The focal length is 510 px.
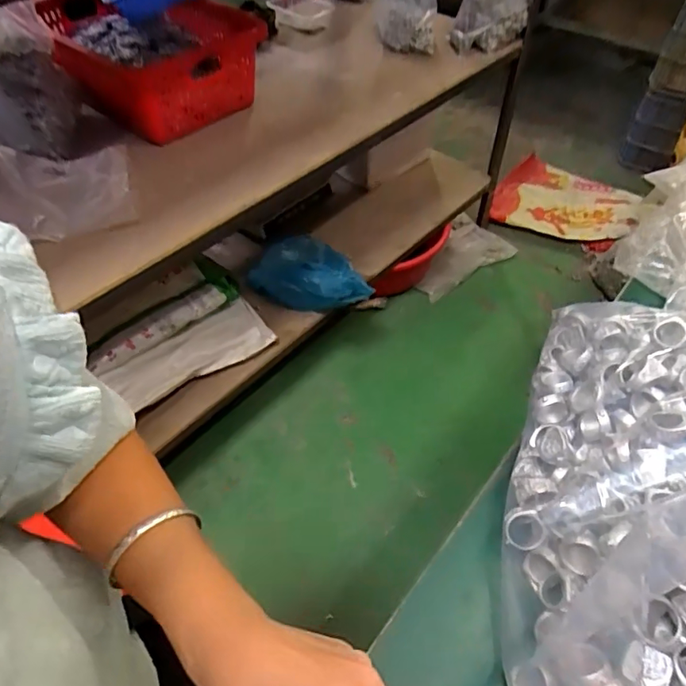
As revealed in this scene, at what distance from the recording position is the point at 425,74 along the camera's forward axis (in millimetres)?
1129

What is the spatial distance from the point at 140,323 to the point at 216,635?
0.849 meters

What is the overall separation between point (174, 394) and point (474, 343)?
0.757 m

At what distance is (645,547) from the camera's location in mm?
294

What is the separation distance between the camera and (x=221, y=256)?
1317mm

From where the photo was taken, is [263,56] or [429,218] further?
[429,218]

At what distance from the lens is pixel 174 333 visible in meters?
1.041

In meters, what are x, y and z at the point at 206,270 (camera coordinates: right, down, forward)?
(-0.302, -0.161, 1.135)

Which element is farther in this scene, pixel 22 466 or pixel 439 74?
pixel 439 74

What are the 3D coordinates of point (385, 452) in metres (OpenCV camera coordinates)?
(0.096, 0.248, 1.155)

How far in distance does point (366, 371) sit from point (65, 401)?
1071mm

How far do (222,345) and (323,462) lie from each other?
0.357 metres

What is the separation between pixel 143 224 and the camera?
81.6 cm

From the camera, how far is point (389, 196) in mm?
1377

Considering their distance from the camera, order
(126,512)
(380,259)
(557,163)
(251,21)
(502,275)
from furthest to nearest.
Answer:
1. (557,163)
2. (502,275)
3. (380,259)
4. (251,21)
5. (126,512)

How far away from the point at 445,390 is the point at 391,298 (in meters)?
0.327

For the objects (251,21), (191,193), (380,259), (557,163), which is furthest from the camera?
(557,163)

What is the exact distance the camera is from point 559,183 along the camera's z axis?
174.6 centimetres

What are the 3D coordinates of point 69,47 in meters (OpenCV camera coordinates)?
(-0.474, -0.512, 0.889)

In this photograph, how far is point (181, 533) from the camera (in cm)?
31.3

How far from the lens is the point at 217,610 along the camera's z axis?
0.904 ft

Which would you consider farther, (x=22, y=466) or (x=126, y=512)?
(x=126, y=512)
